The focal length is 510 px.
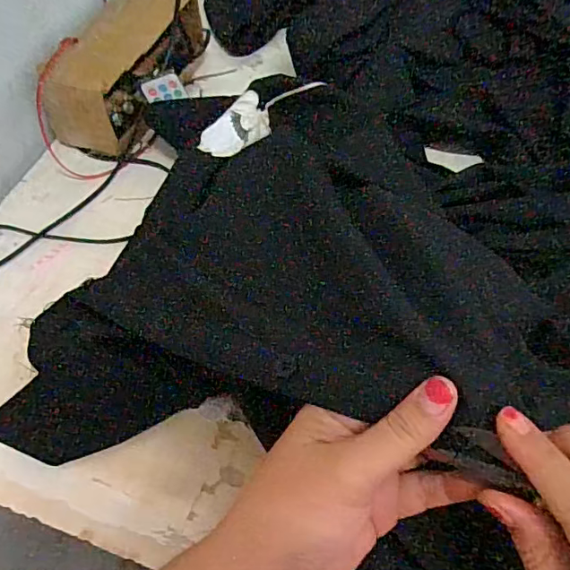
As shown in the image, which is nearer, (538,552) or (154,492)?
(538,552)

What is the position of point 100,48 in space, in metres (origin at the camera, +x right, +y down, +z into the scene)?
(-0.165, -0.211, 0.457)

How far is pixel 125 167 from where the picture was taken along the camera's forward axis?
48.4 centimetres

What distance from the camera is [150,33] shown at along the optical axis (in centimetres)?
47.0

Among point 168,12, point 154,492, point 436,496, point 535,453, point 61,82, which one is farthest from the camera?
point 168,12

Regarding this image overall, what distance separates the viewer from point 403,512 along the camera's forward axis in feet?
0.783

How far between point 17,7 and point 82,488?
1.322 feet

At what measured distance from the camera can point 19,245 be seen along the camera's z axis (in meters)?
0.438

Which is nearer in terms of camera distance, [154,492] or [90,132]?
[154,492]

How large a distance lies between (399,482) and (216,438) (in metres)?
0.145

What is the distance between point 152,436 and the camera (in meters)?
0.351

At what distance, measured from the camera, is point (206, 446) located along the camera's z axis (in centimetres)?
34.3

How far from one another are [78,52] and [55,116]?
0.202 ft

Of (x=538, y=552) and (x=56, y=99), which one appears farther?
(x=56, y=99)

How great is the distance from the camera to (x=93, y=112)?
0.448m

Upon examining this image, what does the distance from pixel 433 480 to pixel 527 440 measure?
0.180 ft

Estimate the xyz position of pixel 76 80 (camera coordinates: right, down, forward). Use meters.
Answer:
(-0.176, -0.173, 0.431)

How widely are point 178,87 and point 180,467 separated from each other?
34.7 centimetres

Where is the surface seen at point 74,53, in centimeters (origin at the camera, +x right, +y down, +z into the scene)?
(-18.6, -20.5, 45.0)

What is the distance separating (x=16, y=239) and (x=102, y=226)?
7.3 centimetres

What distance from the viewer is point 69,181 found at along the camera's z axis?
0.476 metres

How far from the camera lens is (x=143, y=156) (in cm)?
49.3

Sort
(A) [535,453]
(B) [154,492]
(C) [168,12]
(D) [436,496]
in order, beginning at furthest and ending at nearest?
(C) [168,12]
(B) [154,492]
(D) [436,496]
(A) [535,453]
